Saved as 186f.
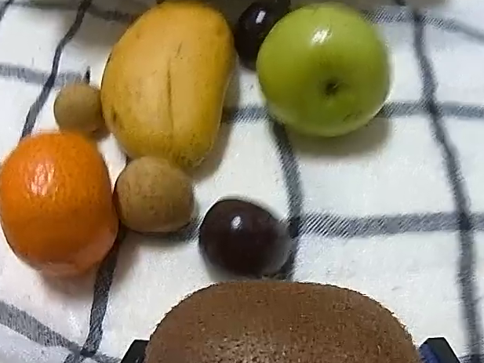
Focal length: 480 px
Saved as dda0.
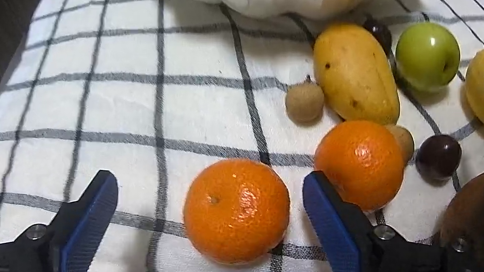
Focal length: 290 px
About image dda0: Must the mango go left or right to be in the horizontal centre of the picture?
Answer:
left
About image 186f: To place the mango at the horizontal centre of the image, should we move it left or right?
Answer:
right
